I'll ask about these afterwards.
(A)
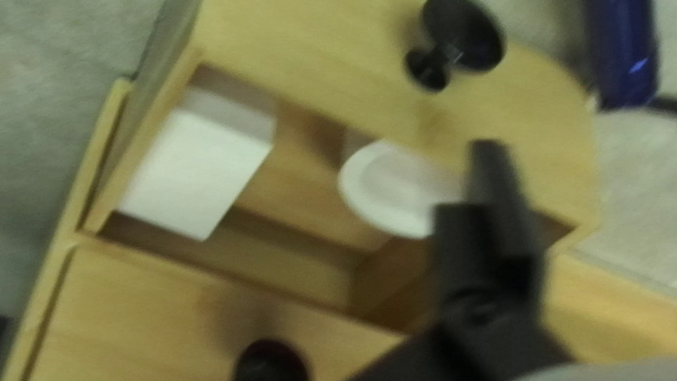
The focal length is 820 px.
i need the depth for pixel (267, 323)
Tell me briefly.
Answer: It's roughly 13.0 inches from the lens.
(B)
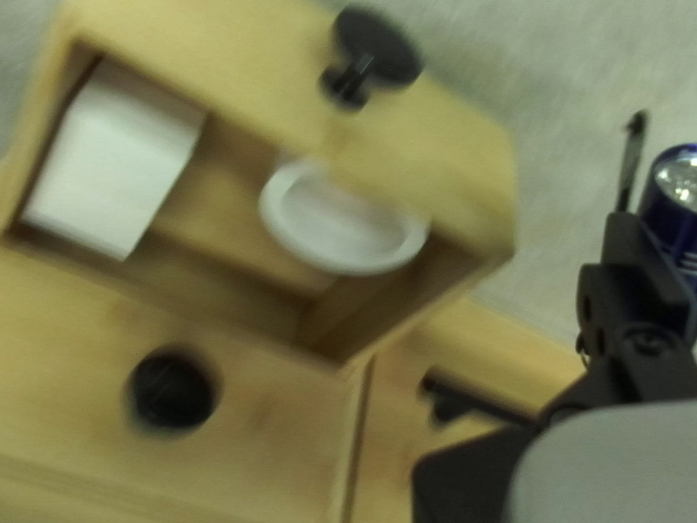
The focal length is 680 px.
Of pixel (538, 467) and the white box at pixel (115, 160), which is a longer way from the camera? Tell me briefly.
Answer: The white box at pixel (115, 160) is further away.
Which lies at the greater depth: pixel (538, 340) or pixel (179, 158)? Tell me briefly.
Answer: Pixel (538, 340) is deeper.
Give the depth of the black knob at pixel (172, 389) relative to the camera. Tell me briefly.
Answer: 9.5 inches from the camera.
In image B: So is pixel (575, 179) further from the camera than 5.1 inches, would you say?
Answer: Yep.
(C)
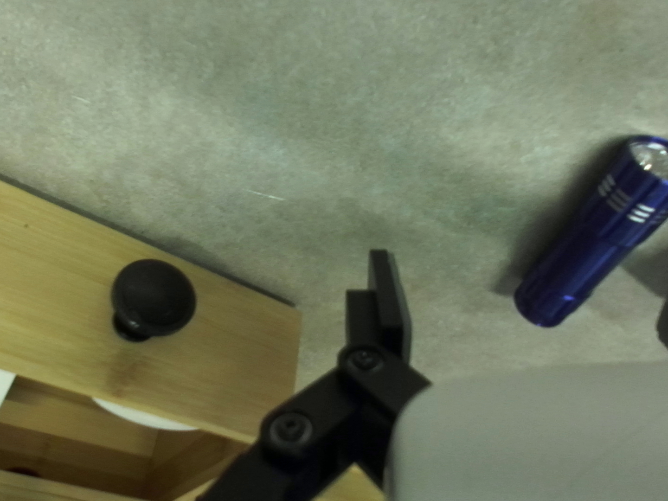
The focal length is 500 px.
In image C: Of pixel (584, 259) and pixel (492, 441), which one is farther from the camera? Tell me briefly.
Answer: It's pixel (584, 259).
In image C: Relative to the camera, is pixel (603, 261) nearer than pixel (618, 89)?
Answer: Nope.
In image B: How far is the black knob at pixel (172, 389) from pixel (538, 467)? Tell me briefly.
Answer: 7.3 inches or so.
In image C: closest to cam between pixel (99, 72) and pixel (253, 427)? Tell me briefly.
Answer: Looks like pixel (99, 72).
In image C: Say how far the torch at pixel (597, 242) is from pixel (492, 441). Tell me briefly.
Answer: About 5.3 inches, straight-line.
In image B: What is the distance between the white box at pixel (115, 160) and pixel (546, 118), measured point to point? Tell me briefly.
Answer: They're about 6.5 inches apart.
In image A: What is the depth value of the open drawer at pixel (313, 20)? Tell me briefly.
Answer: That's 10.2 inches.
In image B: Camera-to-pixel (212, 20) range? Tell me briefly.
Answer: I'd say 8.1 inches.
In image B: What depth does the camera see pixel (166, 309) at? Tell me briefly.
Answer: Somewhere near 11.0 inches.
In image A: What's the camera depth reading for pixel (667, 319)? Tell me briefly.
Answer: Approximately 17.4 inches.
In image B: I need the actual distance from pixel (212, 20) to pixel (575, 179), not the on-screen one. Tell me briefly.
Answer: I'd say 6.7 inches.
